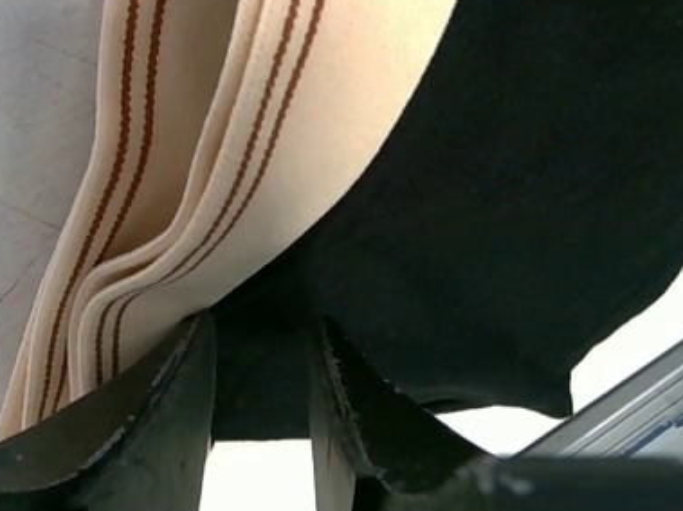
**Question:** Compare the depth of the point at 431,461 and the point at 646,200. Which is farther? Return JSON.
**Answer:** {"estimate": "point at 646,200"}

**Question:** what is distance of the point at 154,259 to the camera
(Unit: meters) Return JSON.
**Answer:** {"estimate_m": 0.113}

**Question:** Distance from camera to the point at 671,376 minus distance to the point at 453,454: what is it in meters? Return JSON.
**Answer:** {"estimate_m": 0.308}

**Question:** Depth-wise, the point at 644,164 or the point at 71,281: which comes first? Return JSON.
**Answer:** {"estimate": "point at 71,281"}

